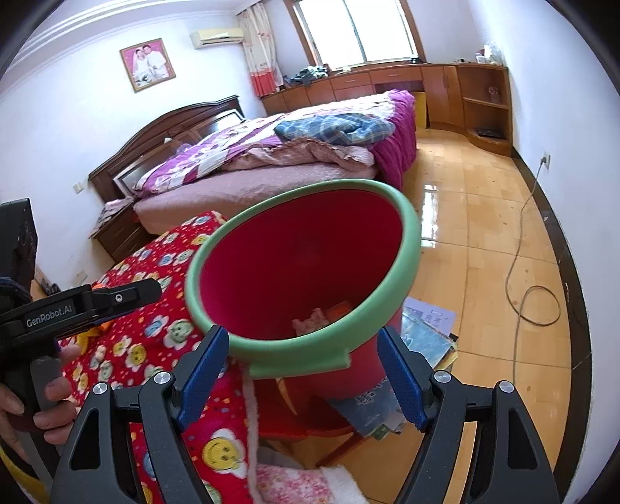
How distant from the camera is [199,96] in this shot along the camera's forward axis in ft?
7.08

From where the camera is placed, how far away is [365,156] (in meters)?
0.62

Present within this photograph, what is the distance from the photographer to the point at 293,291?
15.89 inches

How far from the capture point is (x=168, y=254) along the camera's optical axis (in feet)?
1.22

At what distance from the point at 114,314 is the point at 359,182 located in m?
0.28

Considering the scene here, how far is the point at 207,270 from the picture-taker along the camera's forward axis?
267mm

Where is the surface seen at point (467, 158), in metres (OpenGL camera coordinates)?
(1.299, 0.850, -1.444)

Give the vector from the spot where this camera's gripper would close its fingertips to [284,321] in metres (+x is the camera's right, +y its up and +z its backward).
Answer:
(-0.037, -0.062, -0.281)

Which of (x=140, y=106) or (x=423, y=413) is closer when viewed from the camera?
(x=423, y=413)

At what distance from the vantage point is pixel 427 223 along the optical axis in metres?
1.06

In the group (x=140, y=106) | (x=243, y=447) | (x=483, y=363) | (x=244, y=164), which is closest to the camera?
(x=243, y=447)

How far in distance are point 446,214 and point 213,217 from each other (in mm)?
1114

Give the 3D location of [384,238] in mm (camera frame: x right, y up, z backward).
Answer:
(95, 32, -272)

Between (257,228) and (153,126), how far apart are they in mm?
2506

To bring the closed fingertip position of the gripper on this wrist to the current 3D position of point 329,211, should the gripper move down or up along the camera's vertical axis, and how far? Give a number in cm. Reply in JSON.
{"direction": "up", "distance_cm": 11.1}

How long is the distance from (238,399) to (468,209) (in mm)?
1330

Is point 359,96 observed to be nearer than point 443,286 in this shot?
No

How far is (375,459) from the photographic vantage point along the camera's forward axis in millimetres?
458

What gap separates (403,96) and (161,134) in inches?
90.58

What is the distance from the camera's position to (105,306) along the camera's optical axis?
0.10 m

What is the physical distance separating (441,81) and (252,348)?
9.320 ft

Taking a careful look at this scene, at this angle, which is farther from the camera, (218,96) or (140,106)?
(218,96)

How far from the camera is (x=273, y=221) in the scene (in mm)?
340

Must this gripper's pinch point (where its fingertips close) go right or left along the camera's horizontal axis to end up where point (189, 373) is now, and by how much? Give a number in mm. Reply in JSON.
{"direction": "left", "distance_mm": 43}

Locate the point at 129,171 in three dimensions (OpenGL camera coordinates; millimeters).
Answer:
(-1660, 891, -1689)

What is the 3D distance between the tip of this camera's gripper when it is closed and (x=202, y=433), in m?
0.11

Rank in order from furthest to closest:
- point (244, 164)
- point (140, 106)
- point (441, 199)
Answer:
1. point (140, 106)
2. point (441, 199)
3. point (244, 164)
